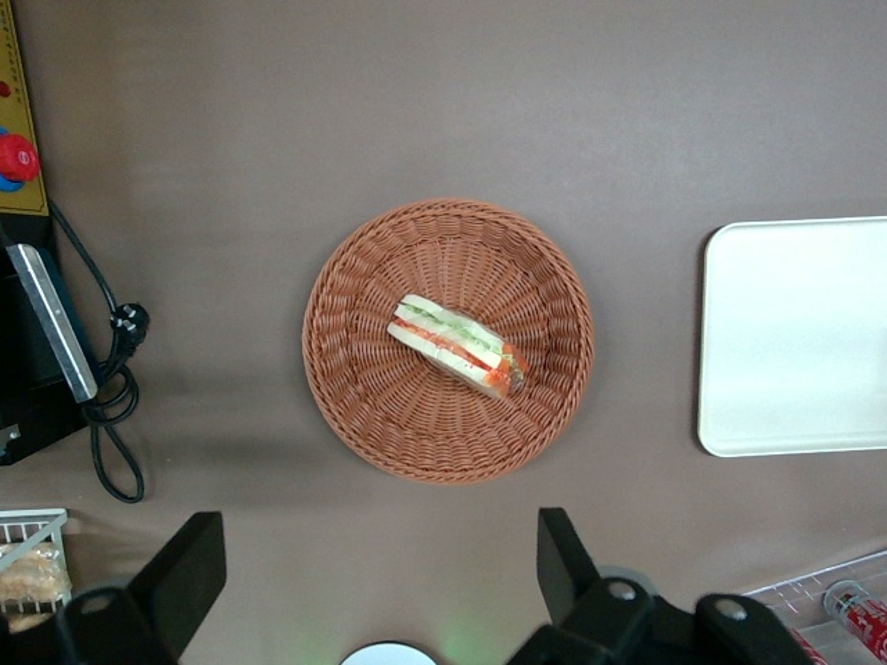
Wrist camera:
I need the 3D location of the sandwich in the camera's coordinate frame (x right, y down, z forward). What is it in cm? [1.2, 0.8, 48.7]
